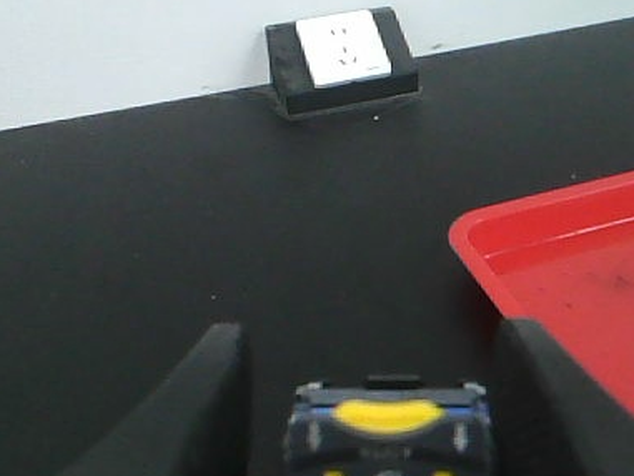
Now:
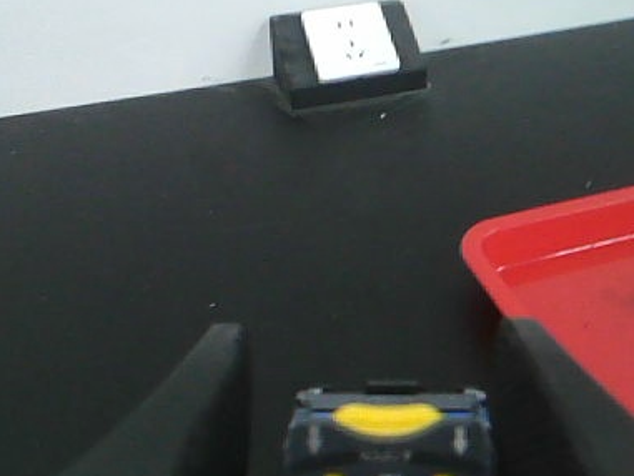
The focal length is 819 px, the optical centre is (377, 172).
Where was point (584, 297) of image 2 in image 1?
[569, 280]
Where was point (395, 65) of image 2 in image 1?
[387, 70]
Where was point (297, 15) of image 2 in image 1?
[291, 25]
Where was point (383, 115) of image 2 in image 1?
[376, 117]
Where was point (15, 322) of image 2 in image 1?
[25, 317]
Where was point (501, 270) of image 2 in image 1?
[488, 257]
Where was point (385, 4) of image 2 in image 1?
[376, 11]
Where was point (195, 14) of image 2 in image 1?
[193, 25]
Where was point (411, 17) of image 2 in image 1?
[402, 23]
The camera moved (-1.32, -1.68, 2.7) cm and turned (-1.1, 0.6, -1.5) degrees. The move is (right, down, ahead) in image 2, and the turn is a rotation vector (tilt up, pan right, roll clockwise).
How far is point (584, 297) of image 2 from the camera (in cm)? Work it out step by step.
Same point in image 1: (569, 280)
Lens distortion: small
Without the rotation = (569, 280) rotated by (1.1, -0.6, 1.5) degrees = (557, 269)
Disparity in y = 269 - 297 = -28 px
Pixels from centre = 269 - 172 = 97 px
Depth = (focal length × move down - pixels from centre × move ahead) / disparity = (819 × (-1.68) - 97 × 2.7) / (-28) = (-1375.92 - 261.9) / (-28) = -1637.82 / (-28) = 58.5 cm
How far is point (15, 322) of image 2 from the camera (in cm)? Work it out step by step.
Same point in image 1: (25, 317)
Lens distortion: small
Without the rotation = (25, 317) rotated by (1.1, -0.6, 1.5) degrees = (12, 292)
Disparity in y = 292 - 322 = -30 px
Pixels from centre = 292 - 172 = 120 px
Depth = (focal length × move down - pixels from centre × move ahead) / disparity = (819 × (-1.68) - 120 × 2.7) / (-30) = (-1375.92 - 324) / (-30) = -1699.92 / (-30) = 56.7 cm
